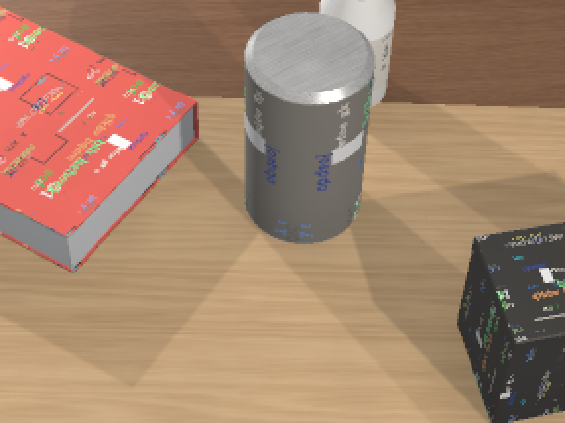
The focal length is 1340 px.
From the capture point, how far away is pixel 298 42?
0.687 m

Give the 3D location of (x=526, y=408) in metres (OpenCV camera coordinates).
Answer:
(0.124, 0.101, 0.680)

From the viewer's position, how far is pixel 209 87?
83.6 cm

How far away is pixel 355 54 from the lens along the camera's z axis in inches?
26.87

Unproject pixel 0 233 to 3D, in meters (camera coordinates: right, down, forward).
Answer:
(-0.153, 0.012, 0.759)

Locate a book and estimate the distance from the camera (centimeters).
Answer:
[10,126], 76.7 centimeters

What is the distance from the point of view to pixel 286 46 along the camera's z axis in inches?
26.96

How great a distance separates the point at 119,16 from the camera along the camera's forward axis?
0.873 m

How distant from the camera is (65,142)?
0.760 m

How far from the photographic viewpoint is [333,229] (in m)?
0.751

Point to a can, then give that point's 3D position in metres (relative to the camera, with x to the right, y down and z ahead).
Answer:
(306, 124), at (0.012, -0.043, 0.677)

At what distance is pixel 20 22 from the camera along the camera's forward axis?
819 mm
